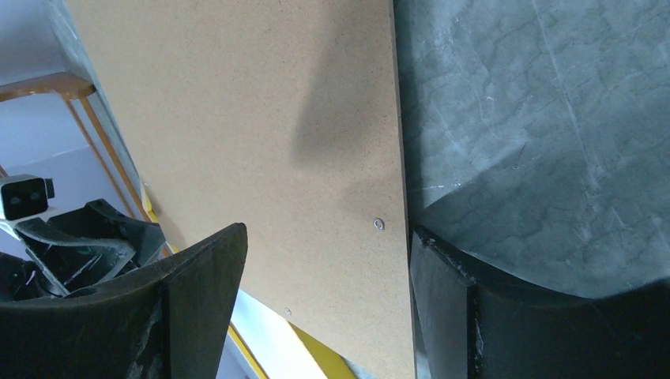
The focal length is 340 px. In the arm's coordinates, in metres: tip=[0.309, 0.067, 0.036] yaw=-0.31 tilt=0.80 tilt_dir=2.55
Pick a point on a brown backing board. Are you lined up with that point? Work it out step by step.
Brown backing board: at (250, 84)
Where the gripper would land if lowered straight down: (354, 212)
Gap right in the image ≈ -0.067 m
Gap up in the image ≈ 0.043 m
Image right, in the arm's axes = (cos(yaw), sin(yaw)) = (cos(-0.31), sin(-0.31)) = (0.952, -0.305)
Image up, in the arm's axes = (-sin(yaw), cos(yaw)) = (0.305, 0.952)
Move = gap right × image right + gap up × image up = -0.067 × (0.952, -0.305) + 0.043 × (0.305, 0.952) = (-0.051, 0.061) m
New position = tip + move = (0.309, 0.067) + (-0.051, 0.061) = (0.258, 0.128) m
Length of the move = √((-0.051)² + 0.061²) = 0.080 m
Lined up (within 0.02 m)? 0.080 ≥ 0.02, so no
